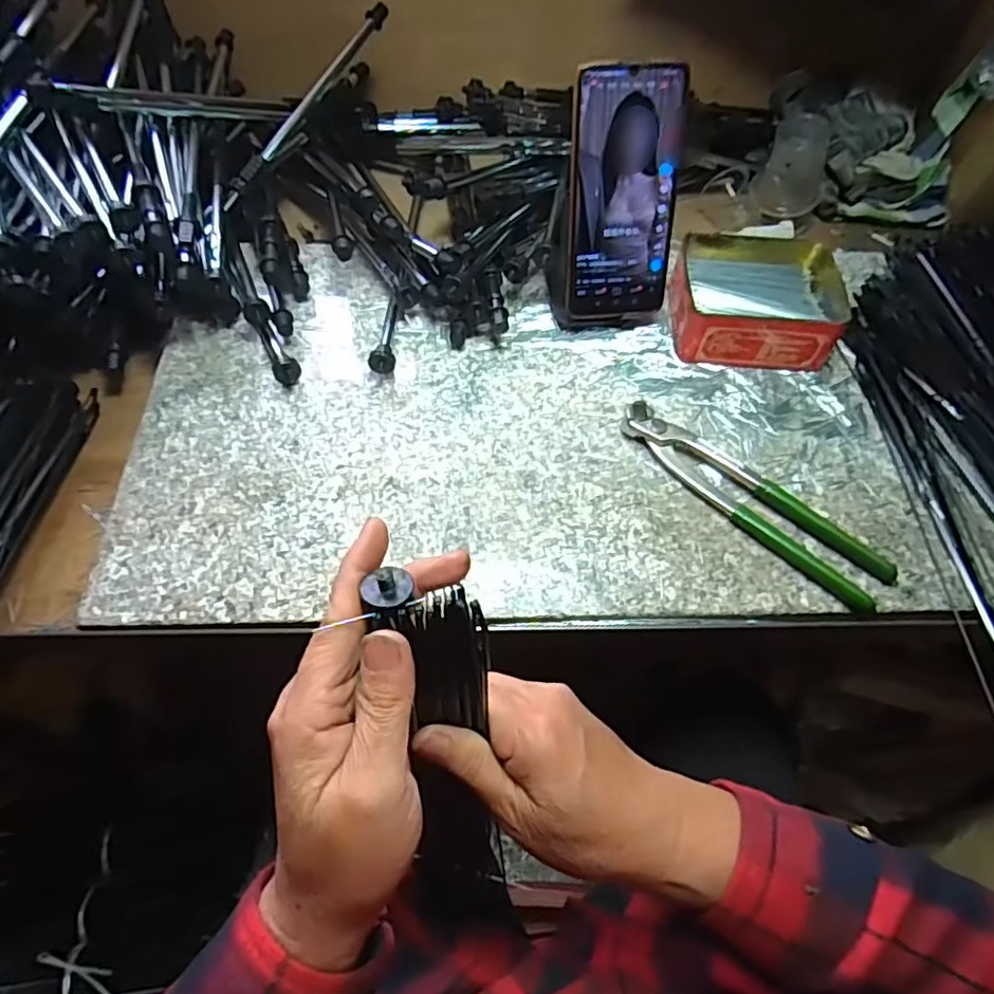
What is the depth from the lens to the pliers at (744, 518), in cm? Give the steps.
Edge pixels: (634, 402), (887, 584)
True size across the line of sight ≈ 21.2 cm
Size in pixels = √((887 - 634)² + (584 - 402)²) = 312 px
Focal length ≈ 630 px
Distance from the camera = focal length · true size / size in pixels = 630 · 21.2 / 312 = 42.8 cm
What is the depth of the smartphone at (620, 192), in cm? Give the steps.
Edge pixels: (633, 63), (616, 319)
True size across the line of sight ≈ 18.6 cm
Size in pixels = √((633 - 616)² + (319 - 63)²) = 257 px
Distance from the camera = focal length · true size / size in pixels = 630 · 18.6 / 257 = 45.6 cm
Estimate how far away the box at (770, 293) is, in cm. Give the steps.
Edge pixels: (667, 302), (849, 302)
True size across the line of sight ≈ 14.7 cm
Size in pixels = 849 - 667 = 182 px
Distance from the camera = focal length · true size / size in pixels = 630 · 14.7 / 182 = 50.9 cm
